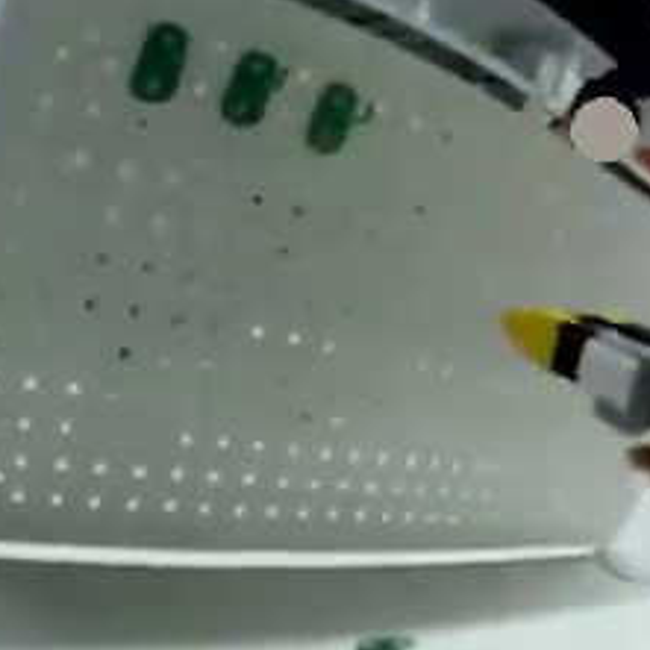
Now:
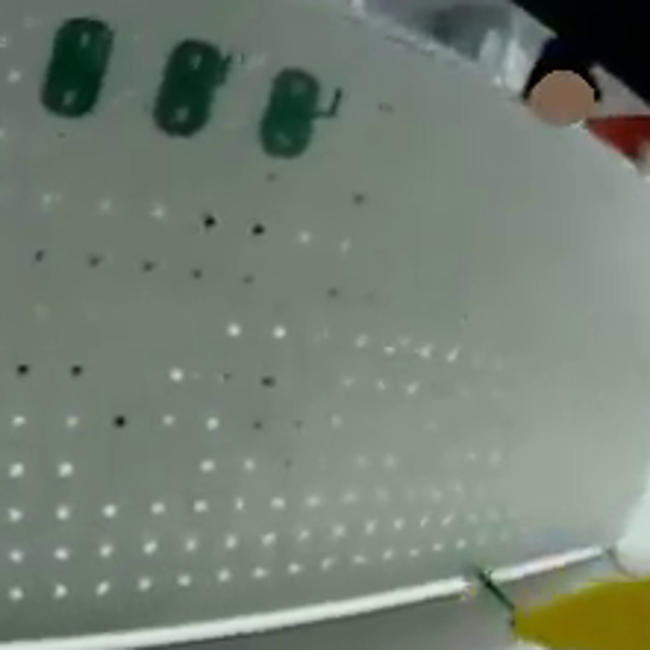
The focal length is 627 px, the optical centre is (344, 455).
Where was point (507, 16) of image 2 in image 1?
[567, 41]
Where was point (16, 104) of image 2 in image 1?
[108, 88]
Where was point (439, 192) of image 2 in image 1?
[458, 197]
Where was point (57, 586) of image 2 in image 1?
[92, 498]
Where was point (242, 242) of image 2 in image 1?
[283, 223]
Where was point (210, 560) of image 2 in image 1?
[229, 494]
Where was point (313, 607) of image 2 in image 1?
[314, 558]
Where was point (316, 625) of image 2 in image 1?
[315, 573]
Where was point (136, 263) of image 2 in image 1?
[194, 229]
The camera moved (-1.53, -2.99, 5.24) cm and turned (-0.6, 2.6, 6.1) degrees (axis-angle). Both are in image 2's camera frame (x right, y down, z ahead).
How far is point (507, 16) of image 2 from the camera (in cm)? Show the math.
Match in image 1: (567, 41)
Lens distortion: too large to triangulate
Estimated depth ≈ 239.1 cm
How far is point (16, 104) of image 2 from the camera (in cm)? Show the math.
Match in image 1: (108, 88)
Lens distortion: too large to triangulate
Estimated depth ≈ 20.0 cm
